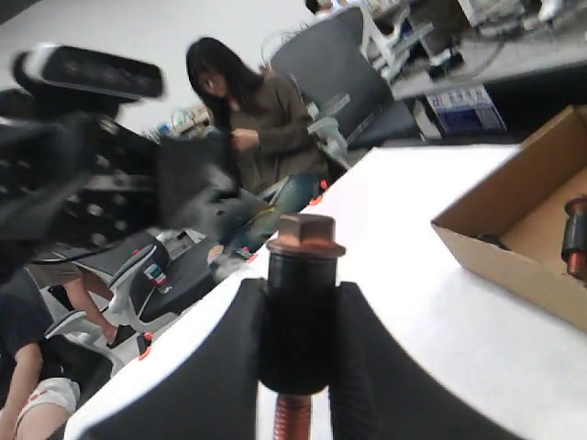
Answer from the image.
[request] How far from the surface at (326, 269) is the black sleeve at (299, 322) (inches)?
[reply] roughly 0.6 inches
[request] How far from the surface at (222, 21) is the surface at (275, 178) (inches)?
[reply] roughly 75.8 inches
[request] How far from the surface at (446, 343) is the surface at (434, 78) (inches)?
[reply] roughly 17.9 inches
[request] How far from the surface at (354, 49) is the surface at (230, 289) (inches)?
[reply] roughly 76.2 inches
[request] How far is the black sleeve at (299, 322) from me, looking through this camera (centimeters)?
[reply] roughly 10.9 centimeters
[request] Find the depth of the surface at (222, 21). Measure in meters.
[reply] roughly 2.970 meters
